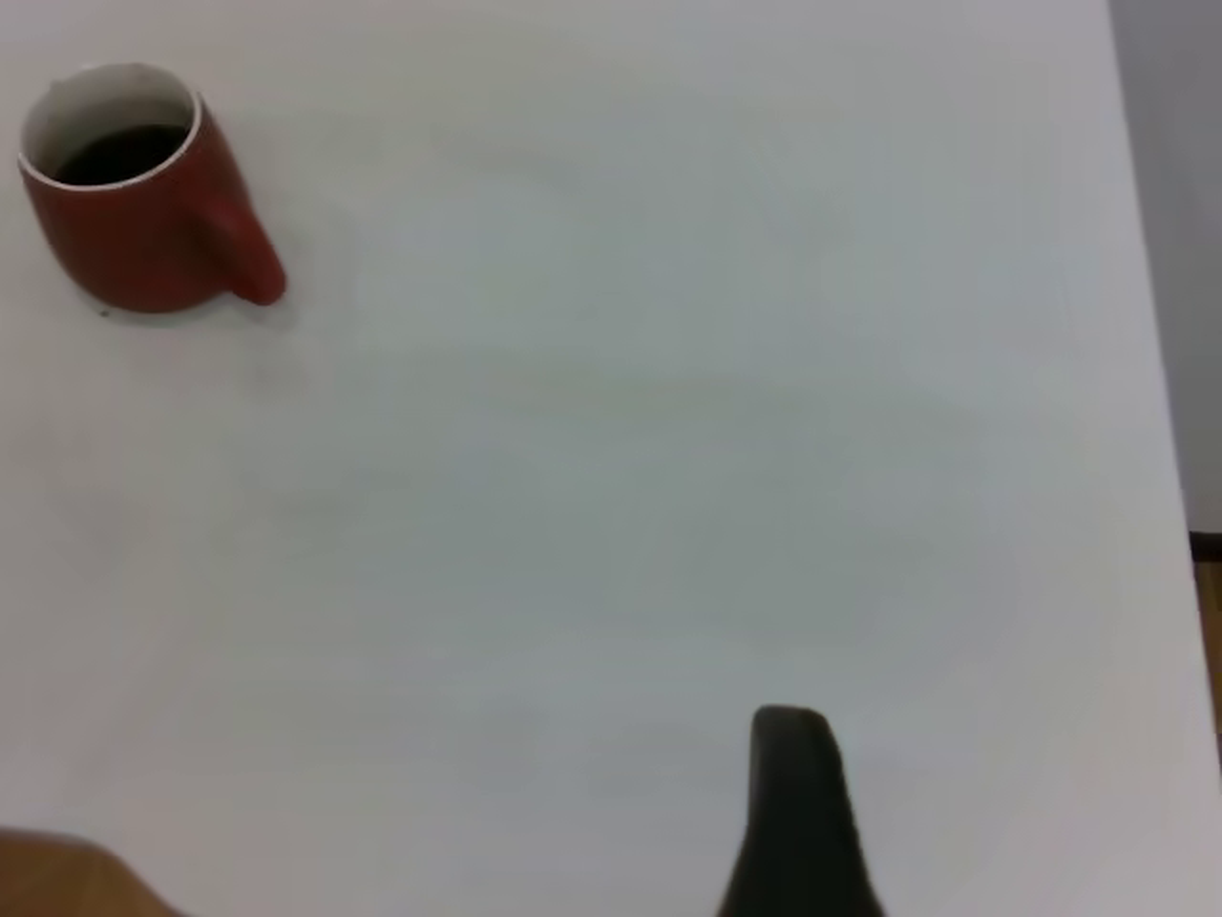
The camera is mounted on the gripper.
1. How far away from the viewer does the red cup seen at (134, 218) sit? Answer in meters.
It's roughly 0.523 meters from the lens.
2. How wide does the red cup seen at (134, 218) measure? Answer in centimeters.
I'd say 9.4 centimeters.
